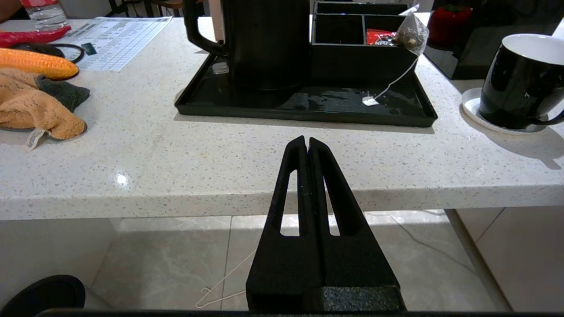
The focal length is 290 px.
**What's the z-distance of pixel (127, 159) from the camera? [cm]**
around 35.1cm

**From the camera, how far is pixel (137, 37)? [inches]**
around 25.1in

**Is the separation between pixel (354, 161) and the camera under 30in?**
yes

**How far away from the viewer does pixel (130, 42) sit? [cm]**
around 61.0cm

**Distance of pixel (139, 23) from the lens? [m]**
around 0.705m

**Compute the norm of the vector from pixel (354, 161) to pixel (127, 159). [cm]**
around 27.6cm

